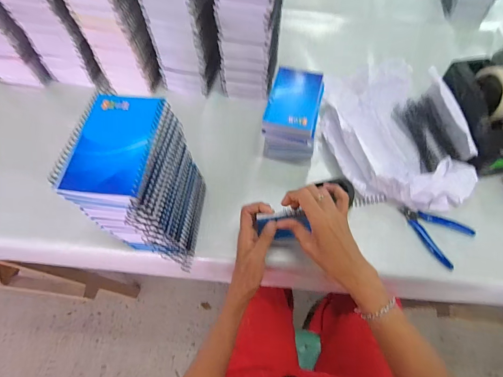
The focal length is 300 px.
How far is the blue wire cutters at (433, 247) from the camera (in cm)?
50.7
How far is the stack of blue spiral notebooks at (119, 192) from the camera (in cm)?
41.4
